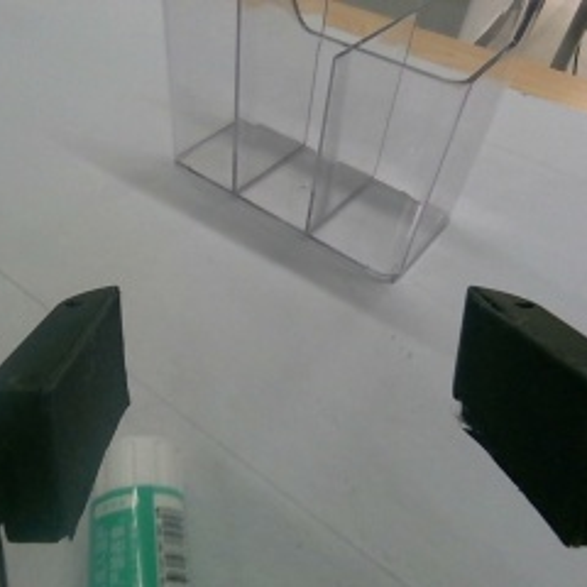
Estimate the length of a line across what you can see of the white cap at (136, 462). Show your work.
Physical size ≈ 1.2 cm
Edge pixels: (135, 436), (138, 482)
Size in pixels = √((138 - 135)² + (482 - 436)²) = 46 px
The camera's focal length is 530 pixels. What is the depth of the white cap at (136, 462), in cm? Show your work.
Distance = focal length × physical size / size in pixels = 530 × 1.2 / 46 = 13.8 cm
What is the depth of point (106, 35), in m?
0.36
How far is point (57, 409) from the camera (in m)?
0.07
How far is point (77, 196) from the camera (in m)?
0.25
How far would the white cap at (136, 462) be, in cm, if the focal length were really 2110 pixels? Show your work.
Distance = focal length × physical size / size in pixels = 2110 × 1.2 / 46 = 55.0 cm
